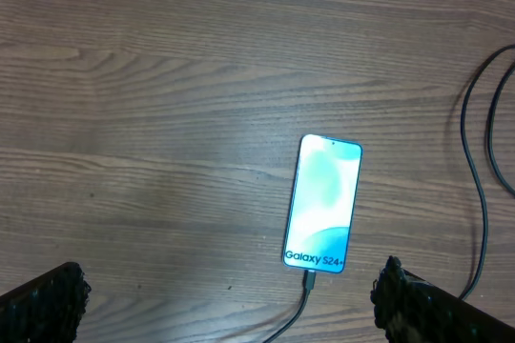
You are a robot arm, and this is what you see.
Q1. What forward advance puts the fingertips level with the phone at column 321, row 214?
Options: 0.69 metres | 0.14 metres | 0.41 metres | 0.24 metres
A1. 0.24 metres

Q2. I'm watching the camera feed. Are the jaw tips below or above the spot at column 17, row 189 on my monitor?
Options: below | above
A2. below

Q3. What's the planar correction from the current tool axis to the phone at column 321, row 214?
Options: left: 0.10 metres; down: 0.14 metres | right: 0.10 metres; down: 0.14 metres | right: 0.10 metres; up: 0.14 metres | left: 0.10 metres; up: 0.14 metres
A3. right: 0.10 metres; down: 0.14 metres

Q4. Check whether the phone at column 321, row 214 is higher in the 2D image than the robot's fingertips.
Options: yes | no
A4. yes

